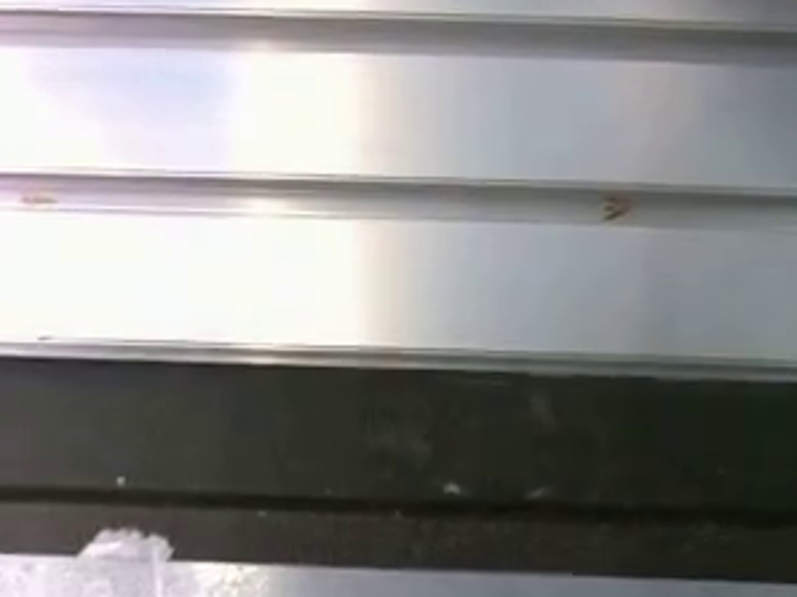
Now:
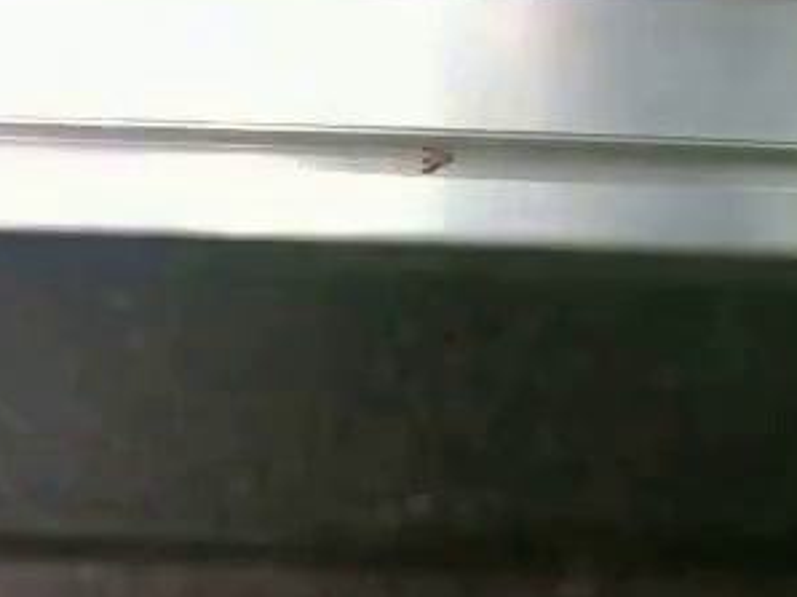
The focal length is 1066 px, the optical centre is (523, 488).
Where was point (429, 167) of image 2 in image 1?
[610, 215]
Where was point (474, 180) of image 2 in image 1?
[650, 228]
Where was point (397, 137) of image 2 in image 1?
[583, 190]
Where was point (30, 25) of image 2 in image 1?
[268, 94]
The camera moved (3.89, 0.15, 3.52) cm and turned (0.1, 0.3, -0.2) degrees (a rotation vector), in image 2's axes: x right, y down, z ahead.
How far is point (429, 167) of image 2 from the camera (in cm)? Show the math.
Same point in image 1: (610, 215)
Lens distortion: small
Corrected for the turn = (610, 215) rotated by (-0.1, -0.3, 0.2) degrees = (605, 217)
Disparity in x = 605 - 429 = 176 px
Pixels from centre = 605 - 523 = 82 px
Depth = (focal length * move right - pixels from centre * move ahead) / disparity = (1066 * 3.89 - 82 * 3.52) / 176 = (4146.74 - 288.64) / 176 = 3858.1 / 176 = 21.9 cm
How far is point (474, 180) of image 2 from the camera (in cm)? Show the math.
Same point in image 1: (650, 228)
Lens distortion: small
Corrected for the turn = (650, 228) rotated by (-0.1, -0.3, 0.2) degrees = (645, 231)
Disparity in x = 645 - 474 = 171 px
Pixels from centre = 645 - 523 = 122 px
Depth = (focal length * move right - pixels from centre * move ahead) / disparity = (1066 * 3.89 - 122 * 3.52) / 171 = (4146.74 - 429.44) / 171 = 3717.3 / 171 = 21.7 cm
